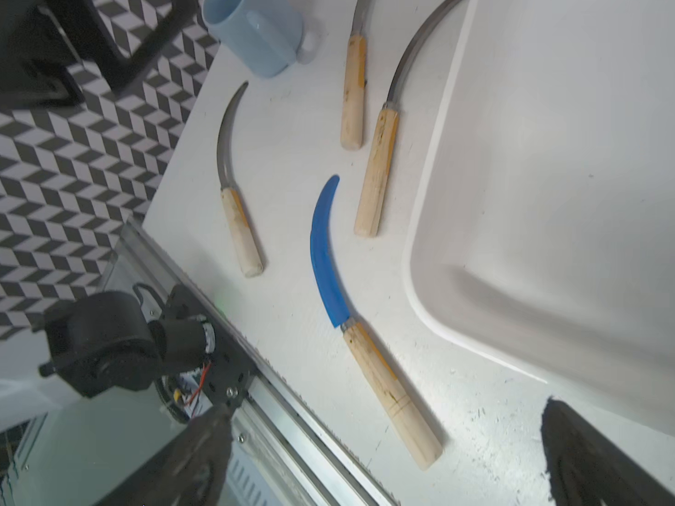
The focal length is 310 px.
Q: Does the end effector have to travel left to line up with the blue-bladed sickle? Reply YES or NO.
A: YES
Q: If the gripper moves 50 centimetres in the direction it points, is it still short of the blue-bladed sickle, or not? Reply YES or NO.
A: NO
